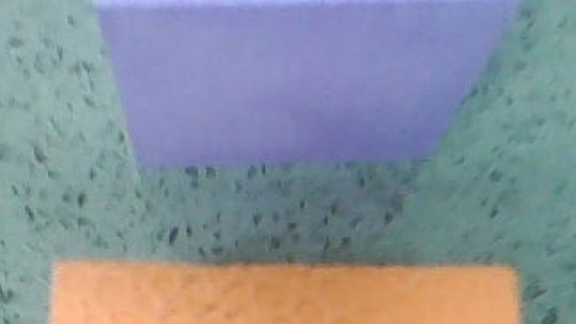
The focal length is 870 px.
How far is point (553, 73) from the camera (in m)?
0.189
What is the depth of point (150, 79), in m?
0.142
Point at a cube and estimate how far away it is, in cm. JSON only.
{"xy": [282, 27], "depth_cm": 12.8}
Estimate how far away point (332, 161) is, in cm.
18.0
